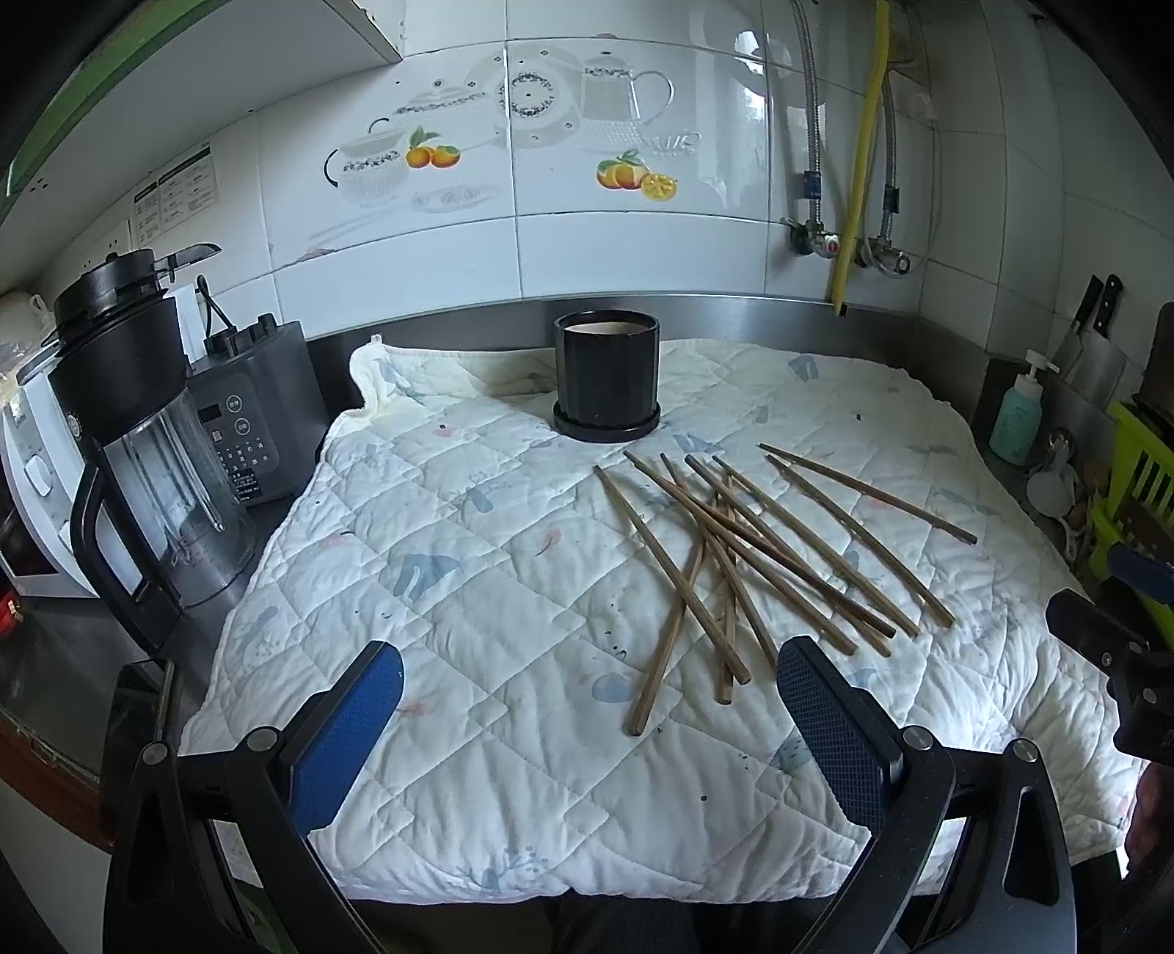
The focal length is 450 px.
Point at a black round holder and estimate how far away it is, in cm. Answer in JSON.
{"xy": [606, 386], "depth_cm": 41.5}
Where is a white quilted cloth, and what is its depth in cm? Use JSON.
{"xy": [469, 558], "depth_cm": 31.5}
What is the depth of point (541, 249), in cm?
48.3
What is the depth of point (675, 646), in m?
0.253
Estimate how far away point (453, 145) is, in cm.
38.2
